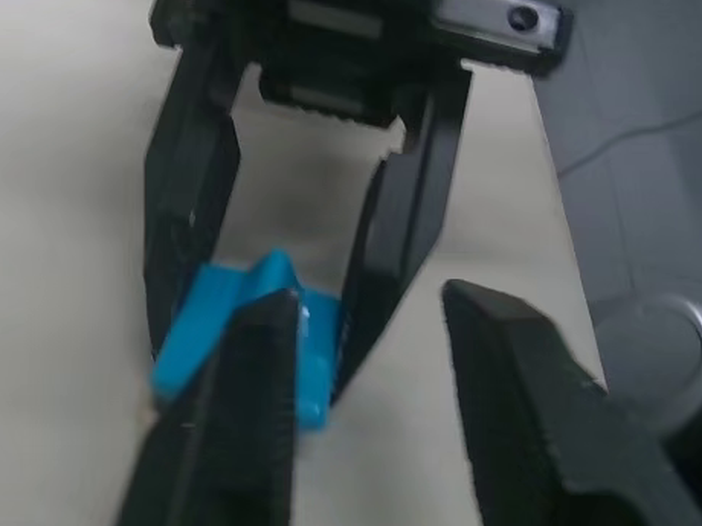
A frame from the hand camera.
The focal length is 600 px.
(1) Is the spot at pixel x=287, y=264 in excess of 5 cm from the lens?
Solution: yes
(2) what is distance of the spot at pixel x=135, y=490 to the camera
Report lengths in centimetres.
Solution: 6.0
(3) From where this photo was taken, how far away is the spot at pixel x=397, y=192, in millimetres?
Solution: 119
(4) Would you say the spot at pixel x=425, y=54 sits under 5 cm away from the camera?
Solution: no
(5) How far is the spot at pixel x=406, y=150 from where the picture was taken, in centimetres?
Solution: 12.6
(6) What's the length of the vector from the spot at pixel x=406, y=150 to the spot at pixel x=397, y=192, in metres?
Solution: 0.012
